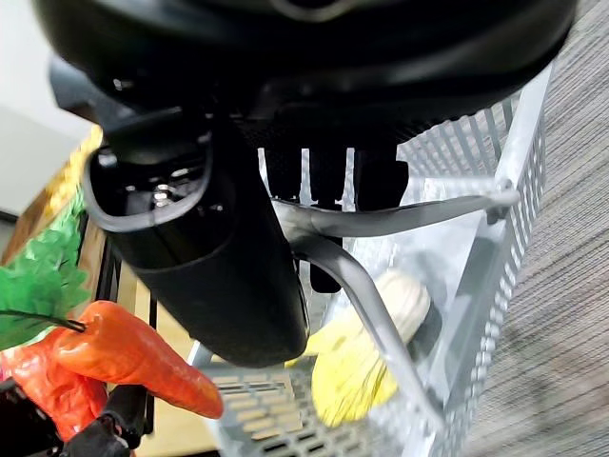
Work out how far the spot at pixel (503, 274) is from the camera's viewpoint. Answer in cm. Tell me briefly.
It's about 19.8cm away.
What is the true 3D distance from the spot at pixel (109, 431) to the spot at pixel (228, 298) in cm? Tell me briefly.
approx 13.8cm
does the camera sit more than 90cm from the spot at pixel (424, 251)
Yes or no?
no
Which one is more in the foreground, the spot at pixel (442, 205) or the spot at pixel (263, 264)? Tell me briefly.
Looks like the spot at pixel (263, 264).
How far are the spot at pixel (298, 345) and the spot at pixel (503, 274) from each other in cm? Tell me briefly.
Roughly 17.1cm in a straight line.
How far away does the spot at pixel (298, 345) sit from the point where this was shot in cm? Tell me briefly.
About 9.7cm from the camera.
